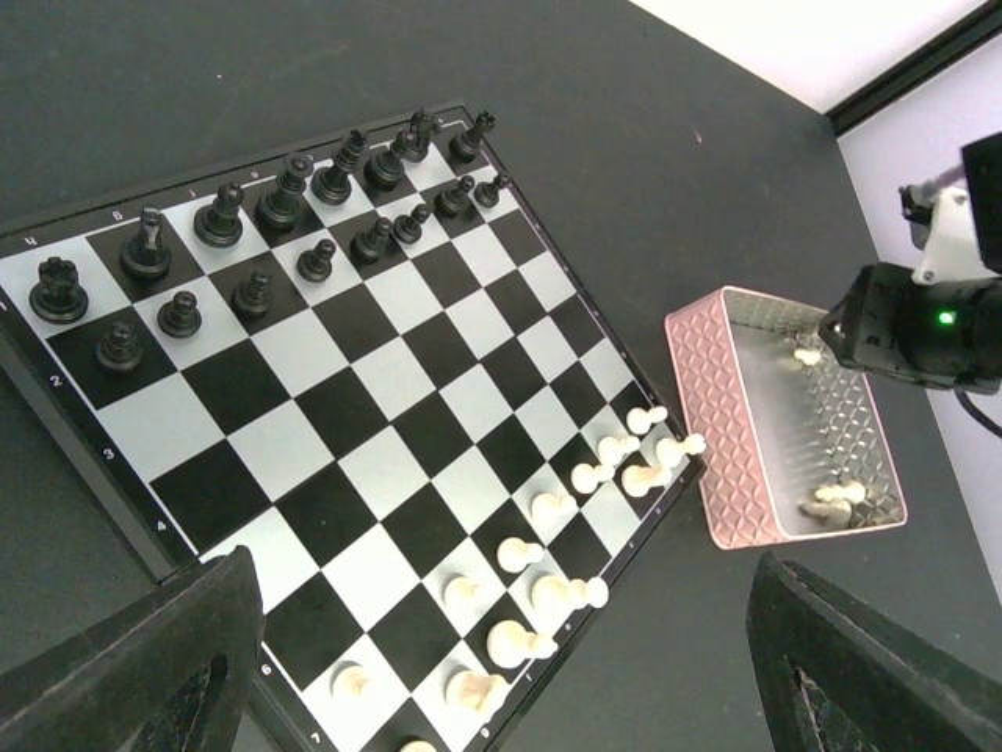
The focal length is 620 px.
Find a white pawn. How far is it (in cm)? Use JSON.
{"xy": [517, 555], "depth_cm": 28.7}
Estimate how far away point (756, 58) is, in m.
0.715
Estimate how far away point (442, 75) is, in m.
0.401
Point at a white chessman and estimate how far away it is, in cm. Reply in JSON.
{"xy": [512, 643], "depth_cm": 26.7}
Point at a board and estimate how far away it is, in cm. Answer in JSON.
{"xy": [364, 434], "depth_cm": 27.3}
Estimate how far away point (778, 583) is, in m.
0.085
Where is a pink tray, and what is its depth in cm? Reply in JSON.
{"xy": [788, 426], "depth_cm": 49.1}
